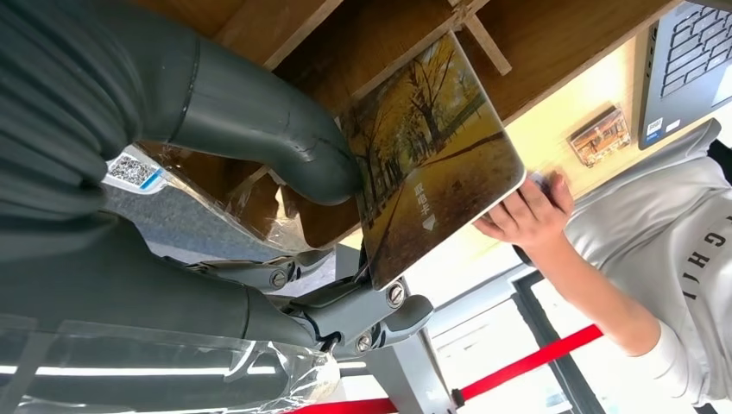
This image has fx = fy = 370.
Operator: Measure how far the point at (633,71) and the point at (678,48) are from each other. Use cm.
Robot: Roughly 3.6 cm.
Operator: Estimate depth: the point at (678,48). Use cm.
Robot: That's 32.2 cm.
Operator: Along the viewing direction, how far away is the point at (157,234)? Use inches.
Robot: Approximately 57.2 in.
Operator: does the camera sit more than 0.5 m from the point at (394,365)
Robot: Yes.
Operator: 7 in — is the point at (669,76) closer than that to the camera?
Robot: No.
